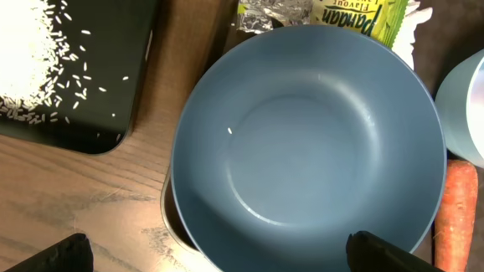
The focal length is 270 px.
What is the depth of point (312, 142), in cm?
24.2
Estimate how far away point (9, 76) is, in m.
0.231
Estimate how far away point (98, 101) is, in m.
0.235
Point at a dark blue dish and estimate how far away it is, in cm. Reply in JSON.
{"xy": [308, 151], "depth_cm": 24.2}
